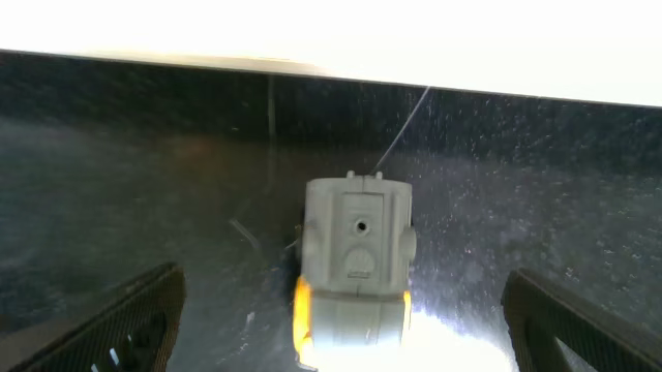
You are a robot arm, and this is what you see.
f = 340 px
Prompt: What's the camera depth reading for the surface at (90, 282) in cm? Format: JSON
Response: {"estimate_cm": 20.7}

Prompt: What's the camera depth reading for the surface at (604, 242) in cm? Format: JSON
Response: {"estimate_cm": 20.9}

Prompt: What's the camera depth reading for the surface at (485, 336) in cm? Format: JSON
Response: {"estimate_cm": 20.2}

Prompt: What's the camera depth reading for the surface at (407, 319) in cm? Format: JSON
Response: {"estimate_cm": 14.1}

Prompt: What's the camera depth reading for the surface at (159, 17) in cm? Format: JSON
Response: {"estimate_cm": 12.5}

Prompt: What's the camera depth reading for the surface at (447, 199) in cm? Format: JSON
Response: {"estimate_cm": 21.2}

